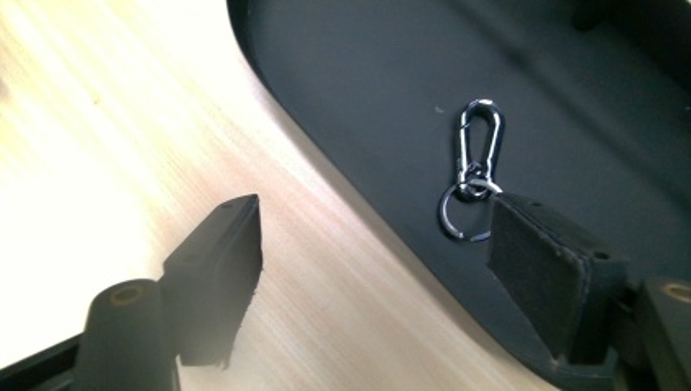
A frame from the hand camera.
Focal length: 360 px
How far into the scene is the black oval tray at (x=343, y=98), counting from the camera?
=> 18.1 cm
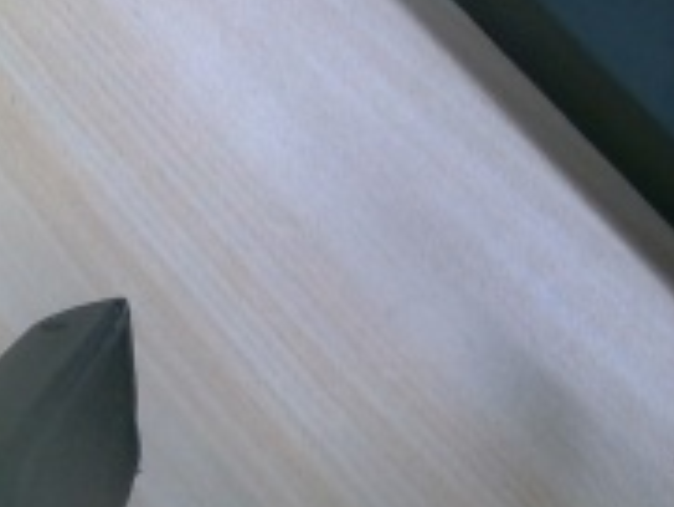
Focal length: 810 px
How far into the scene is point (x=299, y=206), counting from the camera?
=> 16.1 cm
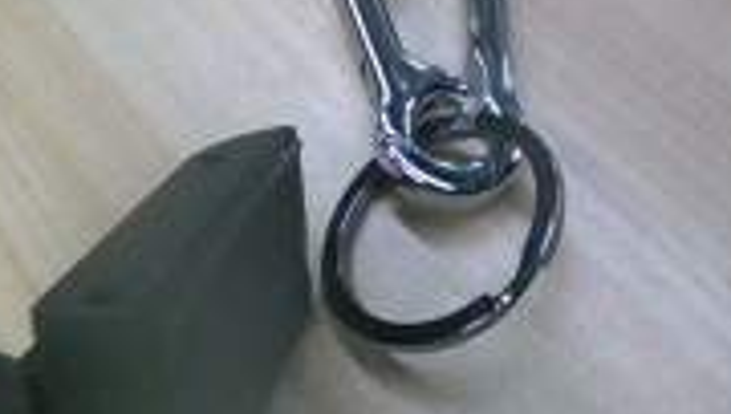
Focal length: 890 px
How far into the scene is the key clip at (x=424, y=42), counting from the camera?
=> 12.1 cm
